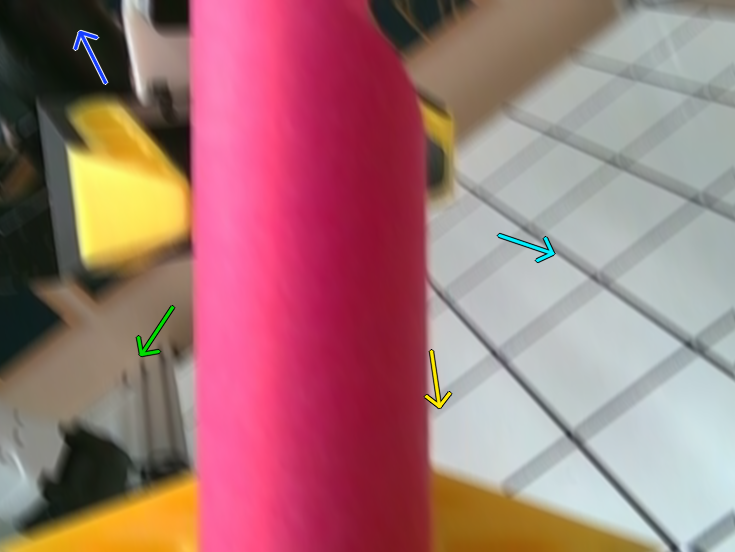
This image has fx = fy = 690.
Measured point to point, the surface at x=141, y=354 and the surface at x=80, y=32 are 0.627 m apart.
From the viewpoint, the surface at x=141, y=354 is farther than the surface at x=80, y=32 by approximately 0.568 m.
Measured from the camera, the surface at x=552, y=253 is 0.612 m away.
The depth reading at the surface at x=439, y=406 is 0.561 m.
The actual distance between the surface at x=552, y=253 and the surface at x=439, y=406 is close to 0.168 m.
